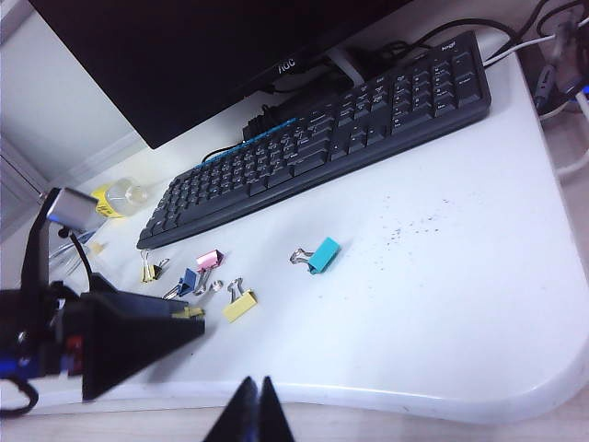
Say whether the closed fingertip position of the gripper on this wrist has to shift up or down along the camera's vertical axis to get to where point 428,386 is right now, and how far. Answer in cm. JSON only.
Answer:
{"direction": "down", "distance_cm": 3.9}

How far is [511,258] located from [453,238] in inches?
1.58

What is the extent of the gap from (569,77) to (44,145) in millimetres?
898

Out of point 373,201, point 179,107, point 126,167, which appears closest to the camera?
point 373,201

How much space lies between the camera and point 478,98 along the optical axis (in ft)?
1.082

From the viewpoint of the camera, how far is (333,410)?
0.238 meters

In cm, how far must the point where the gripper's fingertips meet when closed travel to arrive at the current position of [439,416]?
12.8

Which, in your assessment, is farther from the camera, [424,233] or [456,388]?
[424,233]

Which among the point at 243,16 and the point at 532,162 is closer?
the point at 532,162

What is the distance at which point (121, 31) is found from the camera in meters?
0.520

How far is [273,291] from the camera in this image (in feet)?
1.042

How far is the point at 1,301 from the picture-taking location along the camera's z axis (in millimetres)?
266

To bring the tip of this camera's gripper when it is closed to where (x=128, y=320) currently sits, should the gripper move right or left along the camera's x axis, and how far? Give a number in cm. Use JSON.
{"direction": "left", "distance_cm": 10.4}

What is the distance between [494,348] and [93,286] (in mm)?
295

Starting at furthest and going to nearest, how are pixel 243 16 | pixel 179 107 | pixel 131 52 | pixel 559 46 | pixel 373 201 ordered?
pixel 179 107 > pixel 131 52 > pixel 243 16 > pixel 559 46 > pixel 373 201

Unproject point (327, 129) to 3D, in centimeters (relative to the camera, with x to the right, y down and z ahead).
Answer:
(2.9, -9.5, 44.2)

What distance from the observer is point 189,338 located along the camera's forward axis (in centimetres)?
30.7

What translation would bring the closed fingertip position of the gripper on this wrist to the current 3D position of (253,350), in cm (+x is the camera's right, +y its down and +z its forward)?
(-2.2, 5.0, 18.3)

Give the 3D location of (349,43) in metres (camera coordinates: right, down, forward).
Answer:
(0.065, -0.232, 0.554)

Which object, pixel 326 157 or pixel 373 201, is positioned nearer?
pixel 373 201

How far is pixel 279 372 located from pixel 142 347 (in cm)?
9.8

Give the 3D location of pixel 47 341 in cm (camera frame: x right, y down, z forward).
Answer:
(-15.6, 7.5, 26.0)

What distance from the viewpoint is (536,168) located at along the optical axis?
261 mm

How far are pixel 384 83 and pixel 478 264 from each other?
27.1 cm

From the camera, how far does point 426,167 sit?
0.332 meters

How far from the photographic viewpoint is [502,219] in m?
0.243

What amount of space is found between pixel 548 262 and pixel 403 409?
0.100 m
